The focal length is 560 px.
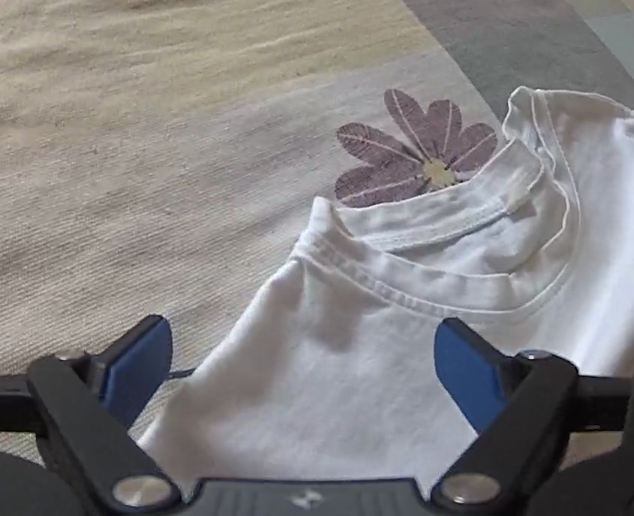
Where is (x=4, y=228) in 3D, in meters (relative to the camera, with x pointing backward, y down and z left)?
(-0.159, -0.007, 0.100)

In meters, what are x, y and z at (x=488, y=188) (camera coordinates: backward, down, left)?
(-0.261, -0.033, -0.083)

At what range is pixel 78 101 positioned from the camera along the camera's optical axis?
0.193 metres

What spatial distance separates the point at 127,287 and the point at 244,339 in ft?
0.133

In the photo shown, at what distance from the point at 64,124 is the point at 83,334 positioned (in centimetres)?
8.1

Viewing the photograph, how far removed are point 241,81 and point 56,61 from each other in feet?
0.265

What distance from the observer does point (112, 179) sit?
0.185 m

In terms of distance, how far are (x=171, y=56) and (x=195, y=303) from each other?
0.113 m

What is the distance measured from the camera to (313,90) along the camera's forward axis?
24.9 cm

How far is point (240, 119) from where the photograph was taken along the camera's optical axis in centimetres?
22.2

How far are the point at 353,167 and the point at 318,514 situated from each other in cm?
18.8

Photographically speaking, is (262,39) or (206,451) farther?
(262,39)

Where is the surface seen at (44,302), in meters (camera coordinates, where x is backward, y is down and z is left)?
(-0.156, 0.015, 0.083)

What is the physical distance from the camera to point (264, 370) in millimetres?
176

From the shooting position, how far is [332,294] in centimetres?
19.9

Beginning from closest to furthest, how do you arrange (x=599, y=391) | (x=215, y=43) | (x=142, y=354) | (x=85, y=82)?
(x=599, y=391), (x=142, y=354), (x=85, y=82), (x=215, y=43)

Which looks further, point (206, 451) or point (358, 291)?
point (358, 291)

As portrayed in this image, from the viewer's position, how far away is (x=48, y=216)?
0.550ft

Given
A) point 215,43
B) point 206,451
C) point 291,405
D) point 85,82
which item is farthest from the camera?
point 215,43

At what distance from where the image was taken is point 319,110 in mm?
243

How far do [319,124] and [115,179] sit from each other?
0.094 m

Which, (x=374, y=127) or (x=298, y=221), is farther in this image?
(x=374, y=127)

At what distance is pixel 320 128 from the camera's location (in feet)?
0.776
